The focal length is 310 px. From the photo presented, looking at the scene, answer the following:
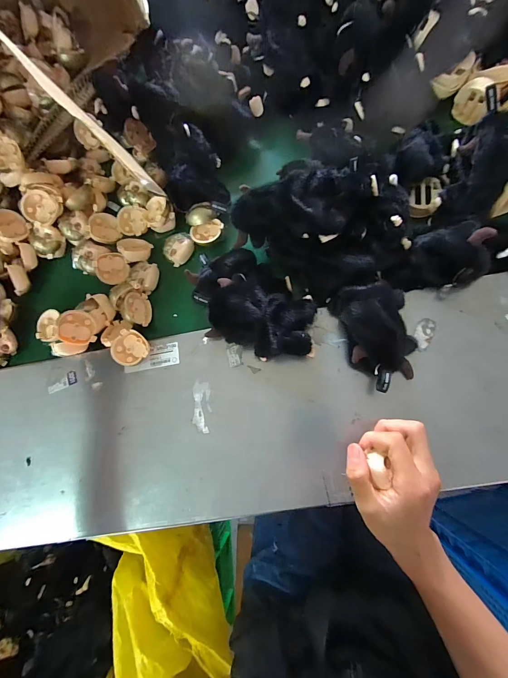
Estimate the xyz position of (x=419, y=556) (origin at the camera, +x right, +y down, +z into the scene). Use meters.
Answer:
(0.163, 0.214, 0.304)

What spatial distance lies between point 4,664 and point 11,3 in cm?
121.7

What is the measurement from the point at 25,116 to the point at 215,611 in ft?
2.72

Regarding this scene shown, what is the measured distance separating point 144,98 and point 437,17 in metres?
0.43

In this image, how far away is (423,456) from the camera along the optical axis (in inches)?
11.74

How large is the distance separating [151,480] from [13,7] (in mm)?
836

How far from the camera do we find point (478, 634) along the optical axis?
0.958 ft

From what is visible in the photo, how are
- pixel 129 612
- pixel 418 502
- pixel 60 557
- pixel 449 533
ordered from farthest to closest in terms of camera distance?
pixel 449 533, pixel 60 557, pixel 129 612, pixel 418 502

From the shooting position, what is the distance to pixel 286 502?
1.189 ft

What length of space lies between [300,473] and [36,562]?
70.0 cm

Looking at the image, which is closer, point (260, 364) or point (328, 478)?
point (328, 478)

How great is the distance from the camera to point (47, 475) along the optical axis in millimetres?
420

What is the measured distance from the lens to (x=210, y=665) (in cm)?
46.2

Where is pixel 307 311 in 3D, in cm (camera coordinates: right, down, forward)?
(6.7, -3.5, 38.8)

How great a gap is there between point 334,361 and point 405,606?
313mm

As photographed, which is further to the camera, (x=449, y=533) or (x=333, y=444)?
(x=449, y=533)

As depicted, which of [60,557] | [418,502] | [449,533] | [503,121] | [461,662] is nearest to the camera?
[418,502]

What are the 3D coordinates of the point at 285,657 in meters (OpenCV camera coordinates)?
(0.038, 0.388, 0.375)

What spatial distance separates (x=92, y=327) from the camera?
1.409 ft

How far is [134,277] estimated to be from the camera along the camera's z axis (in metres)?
0.47

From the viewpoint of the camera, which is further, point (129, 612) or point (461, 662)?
point (129, 612)

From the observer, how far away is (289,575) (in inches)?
16.04

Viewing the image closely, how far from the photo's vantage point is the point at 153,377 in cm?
43.3
